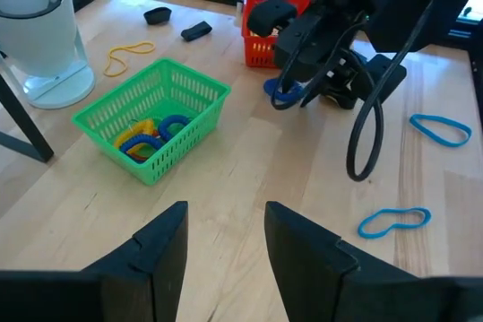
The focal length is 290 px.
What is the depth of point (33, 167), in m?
0.347
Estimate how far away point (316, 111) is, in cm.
40.1
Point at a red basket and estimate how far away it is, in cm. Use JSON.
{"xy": [259, 46], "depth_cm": 43.3}
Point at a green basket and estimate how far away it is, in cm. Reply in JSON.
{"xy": [169, 90], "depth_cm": 40.3}
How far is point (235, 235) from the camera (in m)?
0.290
